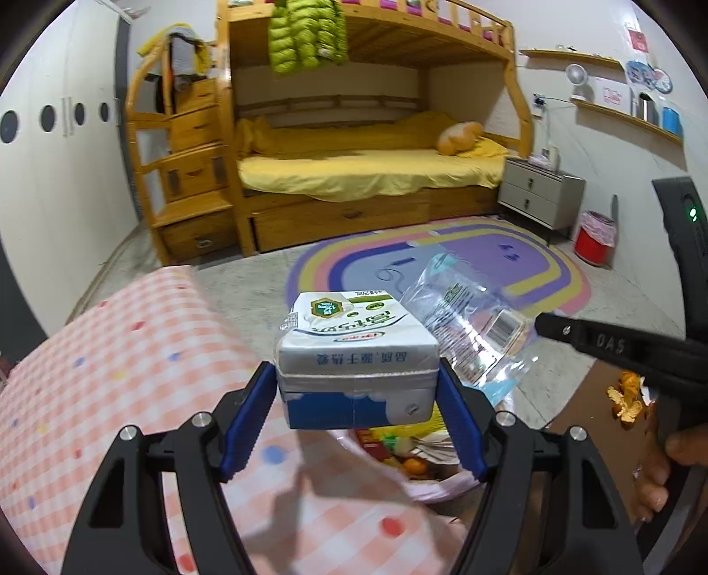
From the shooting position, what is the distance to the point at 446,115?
2103mm

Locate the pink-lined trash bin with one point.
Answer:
(425, 482)

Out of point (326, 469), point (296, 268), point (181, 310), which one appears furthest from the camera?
point (296, 268)

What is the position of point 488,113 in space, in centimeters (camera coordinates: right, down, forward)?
(112.5, -154.9, 168.0)

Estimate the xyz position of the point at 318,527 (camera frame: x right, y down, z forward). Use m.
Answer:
(-0.019, 0.121, 0.106)

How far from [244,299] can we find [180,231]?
573 millimetres

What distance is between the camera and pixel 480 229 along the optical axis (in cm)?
142.2

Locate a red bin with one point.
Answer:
(594, 236)

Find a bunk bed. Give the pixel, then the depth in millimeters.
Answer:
(367, 172), 1185 millimeters

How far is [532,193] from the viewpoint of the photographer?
1.264 metres

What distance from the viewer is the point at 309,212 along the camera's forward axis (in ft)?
3.977

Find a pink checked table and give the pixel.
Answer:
[110, 375]

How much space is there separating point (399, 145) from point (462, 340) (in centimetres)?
225.8

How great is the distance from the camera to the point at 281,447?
0.151 metres

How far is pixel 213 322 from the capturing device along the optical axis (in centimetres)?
26.7

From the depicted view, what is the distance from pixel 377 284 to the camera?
3.331 ft

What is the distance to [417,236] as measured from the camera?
1333mm

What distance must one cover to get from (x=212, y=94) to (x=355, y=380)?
229.8 centimetres

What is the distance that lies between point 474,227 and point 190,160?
1642mm

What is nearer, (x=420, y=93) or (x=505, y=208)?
(x=505, y=208)

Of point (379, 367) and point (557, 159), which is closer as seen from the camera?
point (379, 367)
